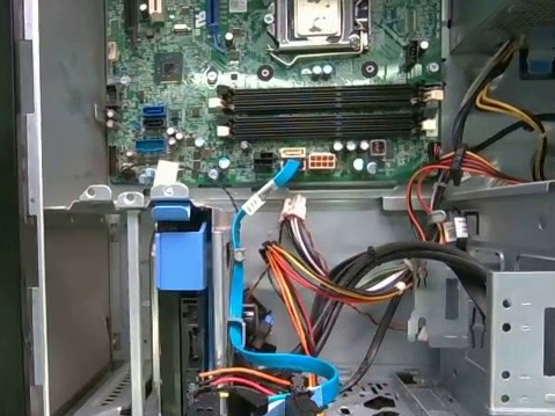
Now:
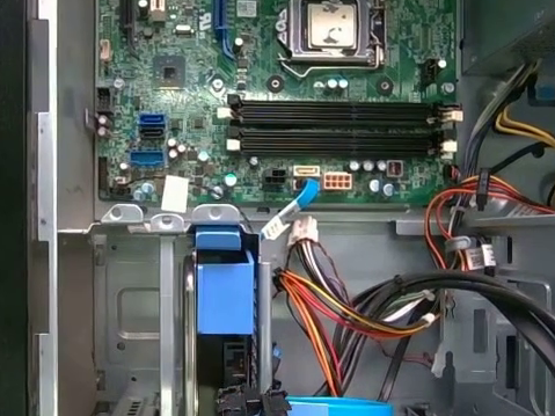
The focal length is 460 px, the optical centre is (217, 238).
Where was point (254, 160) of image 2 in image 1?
[244, 144]
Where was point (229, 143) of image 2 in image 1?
[220, 129]
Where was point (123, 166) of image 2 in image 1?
[129, 153]
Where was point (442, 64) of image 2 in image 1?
[424, 45]
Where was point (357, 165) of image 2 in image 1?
[341, 145]
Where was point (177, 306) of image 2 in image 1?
[147, 270]
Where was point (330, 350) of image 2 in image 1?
[304, 315]
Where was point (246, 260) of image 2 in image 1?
[197, 229]
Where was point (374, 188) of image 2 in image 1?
[358, 166]
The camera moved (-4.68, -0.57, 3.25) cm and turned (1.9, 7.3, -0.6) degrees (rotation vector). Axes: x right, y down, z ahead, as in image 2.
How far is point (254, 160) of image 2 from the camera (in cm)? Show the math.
In image 1: (244, 144)
Lens distortion: small
With the camera's turn undone = (244, 144) rotated by (-1.9, -7.3, 0.6) degrees = (186, 160)
Shift in x = 186 - 254 = -68 px
Pixels from centre = 186 - 217 = -31 px
Depth = (focal length * move right - pixels from centre * move ahead) / shift = (460 * (-4.68) - (-31) * 3.25) / (-68) = (-2152.8 - (-100.75)) / (-68) = -2052.05 / (-68) = 30.2 cm
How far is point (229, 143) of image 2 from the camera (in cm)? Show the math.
In image 1: (220, 129)
Lens distortion: small
With the camera's turn undone = (220, 129) rotated by (-1.9, -7.3, 0.6) degrees = (162, 144)
Shift in x = 162 - 229 = -67 px
Pixels from centre = 162 - 217 = -55 px
Depth = (focal length * move right - pixels from centre * move ahead) / shift = (460 * (-4.68) - (-55) * 3.25) / (-67) = (-2152.8 - (-178.75)) / (-67) = -1974.05 / (-67) = 29.5 cm
